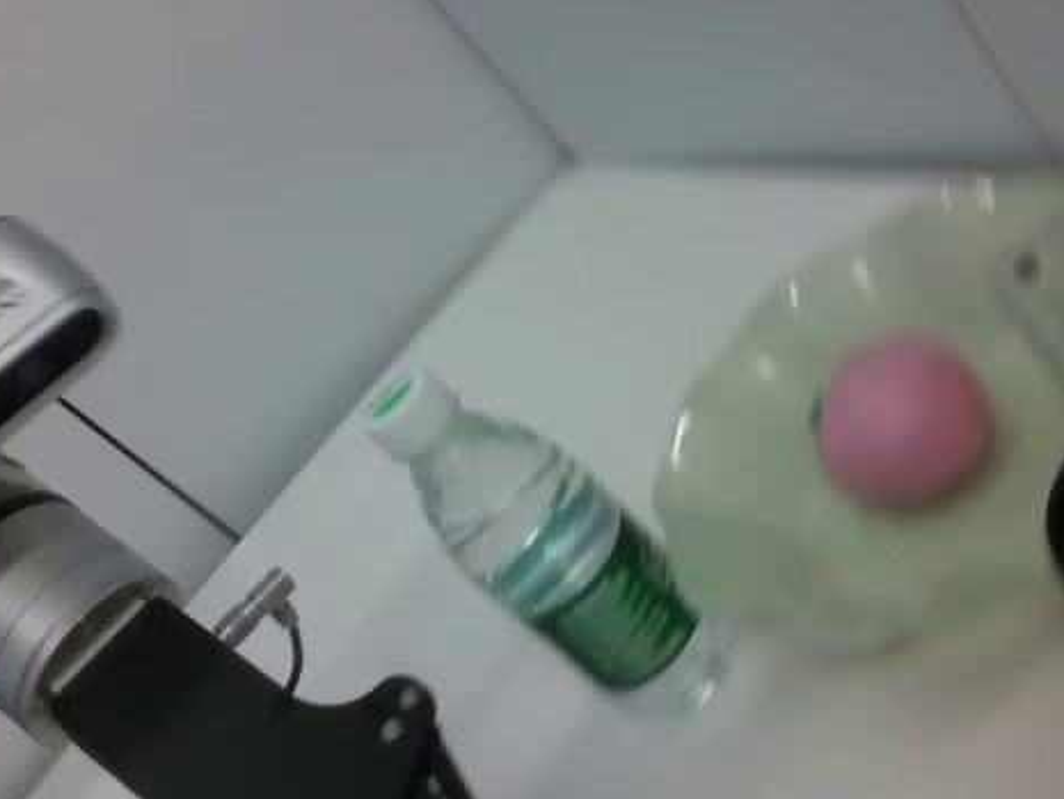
1. For my lab report, what is the width of the bottle?
a: 5.8 centimetres
b: 11.7 centimetres
a
